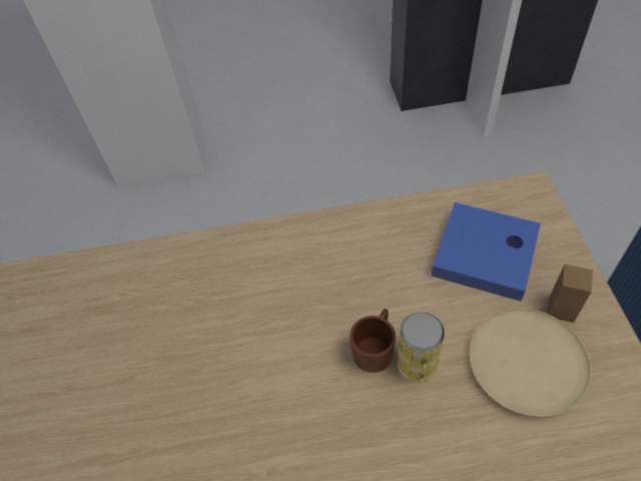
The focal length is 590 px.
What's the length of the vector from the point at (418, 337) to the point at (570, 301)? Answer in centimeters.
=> 28.0 centimetres
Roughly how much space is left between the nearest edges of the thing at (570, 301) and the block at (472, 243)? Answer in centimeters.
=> 4.3 centimetres
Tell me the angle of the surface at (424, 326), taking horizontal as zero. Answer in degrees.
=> 0 deg
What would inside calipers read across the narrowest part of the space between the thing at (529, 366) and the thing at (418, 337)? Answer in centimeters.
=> 5.2 centimetres
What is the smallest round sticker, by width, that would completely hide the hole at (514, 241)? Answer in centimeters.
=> 3.1 centimetres
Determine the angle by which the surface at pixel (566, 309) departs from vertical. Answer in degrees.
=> 0 deg
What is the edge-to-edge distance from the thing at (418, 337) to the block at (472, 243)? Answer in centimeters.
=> 14.5 centimetres
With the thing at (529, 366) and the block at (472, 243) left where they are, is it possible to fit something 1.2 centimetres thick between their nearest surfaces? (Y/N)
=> Y
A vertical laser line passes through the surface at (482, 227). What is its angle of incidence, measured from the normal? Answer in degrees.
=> 0 deg
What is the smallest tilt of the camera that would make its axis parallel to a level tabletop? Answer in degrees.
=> 53 deg
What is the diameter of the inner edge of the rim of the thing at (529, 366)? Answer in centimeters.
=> 18.7 centimetres
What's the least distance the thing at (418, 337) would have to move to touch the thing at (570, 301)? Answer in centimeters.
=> 21.2 centimetres
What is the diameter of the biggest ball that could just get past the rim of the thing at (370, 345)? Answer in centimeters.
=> 6.4 centimetres
